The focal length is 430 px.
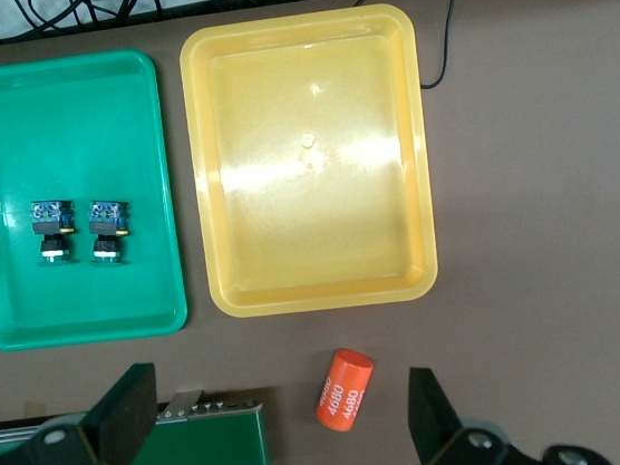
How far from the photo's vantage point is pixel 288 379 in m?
0.540

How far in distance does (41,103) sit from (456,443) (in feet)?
1.938

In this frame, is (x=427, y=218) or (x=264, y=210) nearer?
(x=427, y=218)

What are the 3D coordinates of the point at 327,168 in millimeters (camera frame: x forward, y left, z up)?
(513, -21, 76)

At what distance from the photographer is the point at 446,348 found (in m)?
0.527

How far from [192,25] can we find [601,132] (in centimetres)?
49.9

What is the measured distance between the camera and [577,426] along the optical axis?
1.732 feet

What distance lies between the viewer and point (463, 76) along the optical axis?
0.497m

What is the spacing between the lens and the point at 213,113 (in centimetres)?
51.0

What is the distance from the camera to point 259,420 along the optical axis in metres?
0.481

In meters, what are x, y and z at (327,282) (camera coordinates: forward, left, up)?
(0.527, -0.021, -0.061)

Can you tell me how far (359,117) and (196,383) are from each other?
38.3 centimetres

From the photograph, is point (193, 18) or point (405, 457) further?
point (405, 457)

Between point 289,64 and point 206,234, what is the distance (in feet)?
0.730

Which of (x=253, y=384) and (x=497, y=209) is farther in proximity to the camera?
(x=253, y=384)

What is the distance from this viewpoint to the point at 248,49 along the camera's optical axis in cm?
50.0

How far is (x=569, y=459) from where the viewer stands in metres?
0.095

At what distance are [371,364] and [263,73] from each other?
367 millimetres

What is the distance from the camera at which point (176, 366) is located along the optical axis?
545mm

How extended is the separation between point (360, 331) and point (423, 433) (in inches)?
16.02

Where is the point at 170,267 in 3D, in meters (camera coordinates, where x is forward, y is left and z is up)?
(0.531, 0.171, -0.042)
